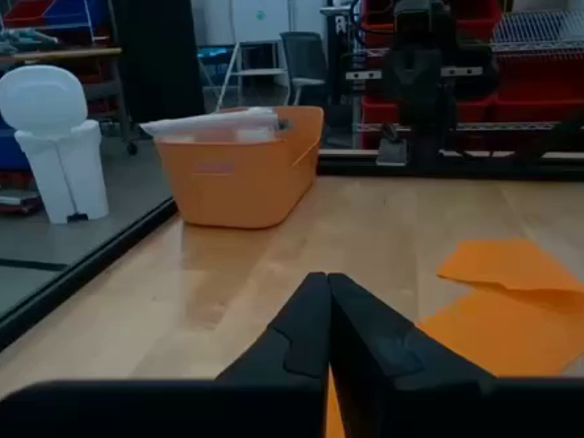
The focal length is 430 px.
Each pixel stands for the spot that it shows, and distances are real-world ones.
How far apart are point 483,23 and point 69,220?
8.032ft

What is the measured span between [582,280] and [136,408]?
0.487 m

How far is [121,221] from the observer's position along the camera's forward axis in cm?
253.1

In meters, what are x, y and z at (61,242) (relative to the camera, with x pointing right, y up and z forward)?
(-1.250, -0.128, 2.290)

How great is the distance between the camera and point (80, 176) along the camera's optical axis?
2500 millimetres

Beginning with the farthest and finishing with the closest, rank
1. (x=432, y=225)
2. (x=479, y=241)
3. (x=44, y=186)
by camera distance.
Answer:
1. (x=44, y=186)
2. (x=432, y=225)
3. (x=479, y=241)

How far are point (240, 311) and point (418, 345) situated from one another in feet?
1.132

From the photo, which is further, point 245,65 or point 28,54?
point 245,65

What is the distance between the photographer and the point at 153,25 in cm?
373.9

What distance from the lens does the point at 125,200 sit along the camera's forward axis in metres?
2.861

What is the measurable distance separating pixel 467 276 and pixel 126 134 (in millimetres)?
3951

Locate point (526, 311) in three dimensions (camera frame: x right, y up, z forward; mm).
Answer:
(208, -82, 376)

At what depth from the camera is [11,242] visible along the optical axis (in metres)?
2.306

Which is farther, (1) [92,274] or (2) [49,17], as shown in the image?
(2) [49,17]

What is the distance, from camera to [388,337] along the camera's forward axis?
2.76 inches

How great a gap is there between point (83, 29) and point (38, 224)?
97.66 inches

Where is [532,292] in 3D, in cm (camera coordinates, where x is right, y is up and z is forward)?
(22.7, -7.0, 40.1)

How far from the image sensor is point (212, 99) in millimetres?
4591

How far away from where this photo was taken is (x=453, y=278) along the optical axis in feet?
1.417

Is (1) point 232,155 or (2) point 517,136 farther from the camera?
(2) point 517,136

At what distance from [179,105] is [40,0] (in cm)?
170.7

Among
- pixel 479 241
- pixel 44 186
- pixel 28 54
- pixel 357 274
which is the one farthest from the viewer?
pixel 28 54

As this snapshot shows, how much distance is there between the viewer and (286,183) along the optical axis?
1.816 feet
